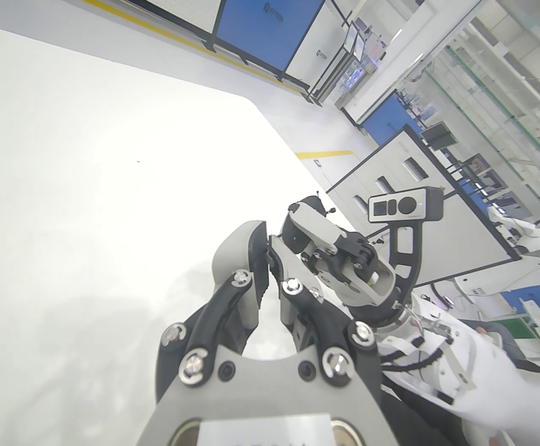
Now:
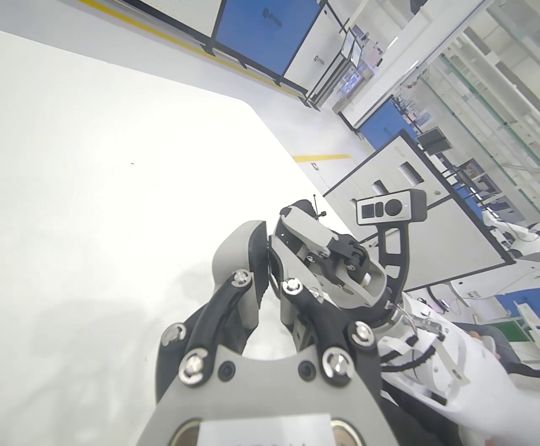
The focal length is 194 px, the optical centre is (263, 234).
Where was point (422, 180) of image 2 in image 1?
[426, 175]
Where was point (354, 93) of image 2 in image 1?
[357, 88]
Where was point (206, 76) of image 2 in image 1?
[208, 73]
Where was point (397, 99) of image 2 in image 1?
[401, 93]
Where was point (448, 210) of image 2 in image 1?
[453, 206]
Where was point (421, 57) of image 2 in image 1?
[426, 50]
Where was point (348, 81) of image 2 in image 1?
[351, 76]
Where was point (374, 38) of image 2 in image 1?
[378, 31]
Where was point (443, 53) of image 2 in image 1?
[448, 45]
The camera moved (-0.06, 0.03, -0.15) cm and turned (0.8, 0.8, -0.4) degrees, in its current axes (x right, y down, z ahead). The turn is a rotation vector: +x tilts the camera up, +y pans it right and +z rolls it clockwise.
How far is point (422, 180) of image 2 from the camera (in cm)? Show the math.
Match in image 1: (426, 175)
Lens distortion: small
Corrected for the turn = (426, 175) rotated by (-0.8, -0.8, 0.4) degrees = (421, 180)
Shift in x = 421 - 422 = -1 px, too small to triangulate
Estimated depth ~ 82.2 cm
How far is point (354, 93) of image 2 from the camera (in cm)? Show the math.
Match in image 1: (357, 88)
Lens distortion: small
Corrected for the turn = (357, 88) rotated by (-0.8, -0.8, 0.4) degrees = (354, 94)
Shift in y = 94 - 93 = 1 px, too small to triangulate
Estimated depth ~ 335.9 cm
